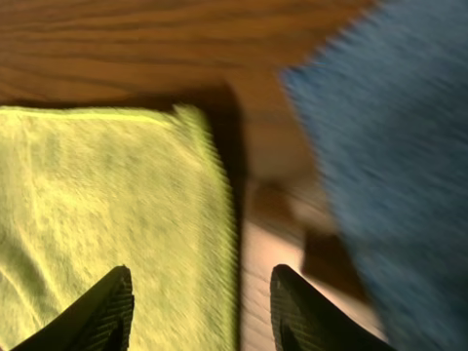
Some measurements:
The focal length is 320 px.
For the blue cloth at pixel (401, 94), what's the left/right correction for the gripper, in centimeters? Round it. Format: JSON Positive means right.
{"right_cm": 5}
